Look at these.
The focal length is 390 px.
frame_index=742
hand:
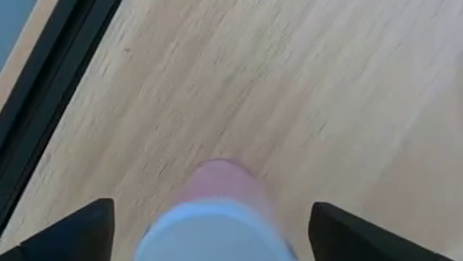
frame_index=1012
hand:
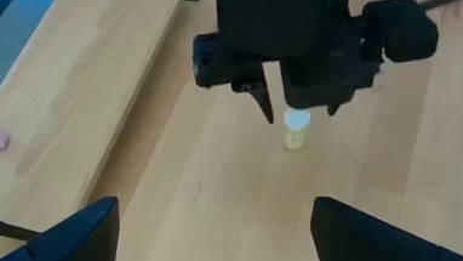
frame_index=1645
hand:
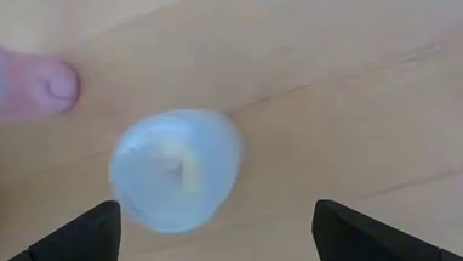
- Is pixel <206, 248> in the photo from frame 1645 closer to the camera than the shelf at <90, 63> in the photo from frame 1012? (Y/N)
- Y
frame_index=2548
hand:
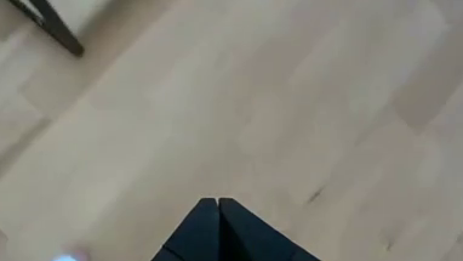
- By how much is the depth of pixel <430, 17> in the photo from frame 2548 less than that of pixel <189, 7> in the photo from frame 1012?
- 13.2 centimetres
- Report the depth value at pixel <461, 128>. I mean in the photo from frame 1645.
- About 15.3 centimetres
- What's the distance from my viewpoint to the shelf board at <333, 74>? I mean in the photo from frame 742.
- About 12.1 centimetres
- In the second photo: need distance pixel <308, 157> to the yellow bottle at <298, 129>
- About 5.7 centimetres
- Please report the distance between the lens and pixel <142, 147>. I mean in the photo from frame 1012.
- About 49.1 centimetres
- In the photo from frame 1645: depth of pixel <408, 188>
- About 15.6 centimetres
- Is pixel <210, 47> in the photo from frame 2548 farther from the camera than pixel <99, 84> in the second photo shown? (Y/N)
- N
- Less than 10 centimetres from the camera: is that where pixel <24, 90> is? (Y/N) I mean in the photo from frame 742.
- N
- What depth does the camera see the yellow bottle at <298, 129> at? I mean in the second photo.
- About 42.3 centimetres
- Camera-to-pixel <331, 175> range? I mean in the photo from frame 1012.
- About 45.4 centimetres
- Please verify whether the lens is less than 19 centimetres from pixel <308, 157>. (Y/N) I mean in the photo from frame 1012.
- N
